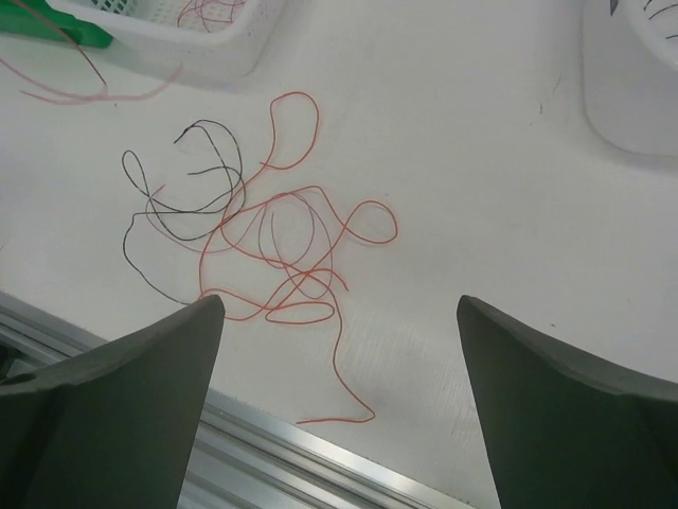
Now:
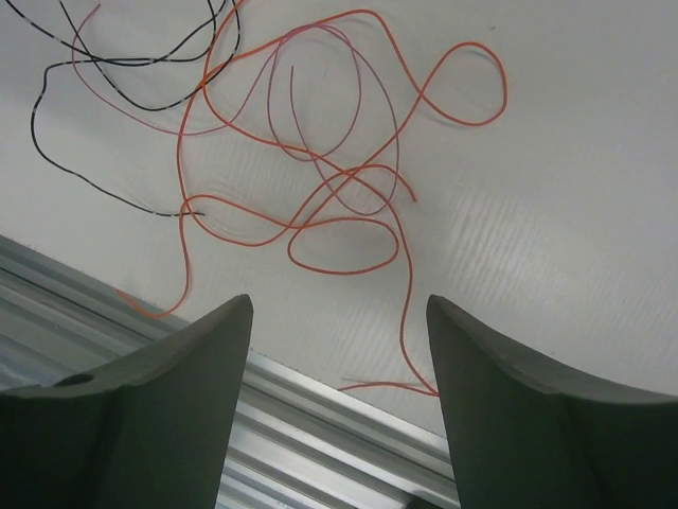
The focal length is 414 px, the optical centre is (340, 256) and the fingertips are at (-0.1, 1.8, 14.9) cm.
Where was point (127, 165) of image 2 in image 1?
[167, 272]
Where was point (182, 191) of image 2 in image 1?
[200, 287]
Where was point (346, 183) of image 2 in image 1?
[304, 280]
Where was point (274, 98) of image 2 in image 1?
[263, 232]
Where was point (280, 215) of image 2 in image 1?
[260, 300]
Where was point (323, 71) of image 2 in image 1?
[292, 218]
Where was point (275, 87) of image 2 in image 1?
[263, 226]
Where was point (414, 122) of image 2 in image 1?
[342, 243]
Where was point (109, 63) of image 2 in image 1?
[166, 213]
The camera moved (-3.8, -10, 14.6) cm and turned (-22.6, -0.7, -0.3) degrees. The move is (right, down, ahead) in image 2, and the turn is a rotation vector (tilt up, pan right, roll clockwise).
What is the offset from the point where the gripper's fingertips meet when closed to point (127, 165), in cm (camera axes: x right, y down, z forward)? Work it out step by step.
In image 1: (167, 272)
Lens distortion: small
With the camera's turn undone = (167, 272) rotated by (22.6, 0.7, 0.3) degrees = (162, 102)
Disparity in y = 102 - 165 = -63 px
Pixels from centre = 102 - 256 = -154 px
Depth = (focal length * move down - pixels from centre * move ahead) / disparity = (414 * (-10) - (-154) * 14.6) / (-63) = (-4140 - (-2248.4)) / (-63) = -1891.6 / (-63) = 30.0 cm
Right of the camera = (x - centre x) * depth / focal length = (127 - 340) * 30.0 / 414 = -15.4 cm
Down from the camera = (y - centre y) * depth / focal length = (165 - 256) * 30.0 / 414 = -6.6 cm
From the fingertips = (right, down, depth) - fingertips = (-15.4, -6.6, 30.0) - (-0.1, 1.8, 14.9) = (-15.3, -8.4, 15.1) cm
Between the fingers? no
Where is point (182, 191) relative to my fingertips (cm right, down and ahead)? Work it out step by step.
In image 1: (200, 287)
Lens distortion: small
With the camera's turn undone = (200, 287) rotated by (22.6, 0.7, 0.3) degrees = (199, 118)
Disparity in y = 118 - 191 = -73 px
Pixels from centre = 118 - 256 = -138 px
Depth = (focal length * move down - pixels from centre * move ahead) / disparity = (414 * (-10) - (-138) * 14.6) / (-73) = (-4140 - (-2014.8)) / (-73) = -2125.2 / (-73) = 29.1 cm
Right of the camera = (x - centre x) * depth / focal length = (182 - 340) * 29.1 / 414 = -11.1 cm
Down from the camera = (y - centre y) * depth / focal length = (191 - 256) * 29.1 / 414 = -4.6 cm
From the fingertips = (right, down, depth) - fingertips = (-11.1, -4.6, 29.1) - (-0.1, 1.8, 14.9) = (-11.0, -6.4, 14.2) cm
Between the fingers? no
